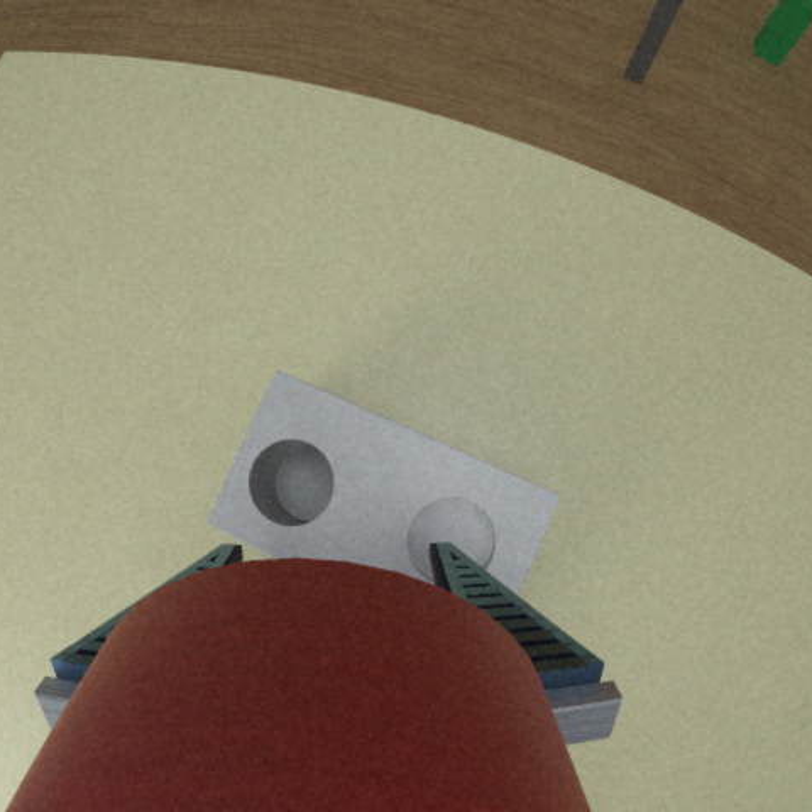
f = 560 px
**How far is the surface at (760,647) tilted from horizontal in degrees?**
0 degrees

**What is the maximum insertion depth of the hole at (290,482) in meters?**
0.04 m

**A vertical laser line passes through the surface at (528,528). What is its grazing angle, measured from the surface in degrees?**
90 degrees

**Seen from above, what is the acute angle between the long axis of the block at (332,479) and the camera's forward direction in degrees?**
62 degrees

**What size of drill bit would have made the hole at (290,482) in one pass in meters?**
0.03 m

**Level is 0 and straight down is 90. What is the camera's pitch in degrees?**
81 degrees

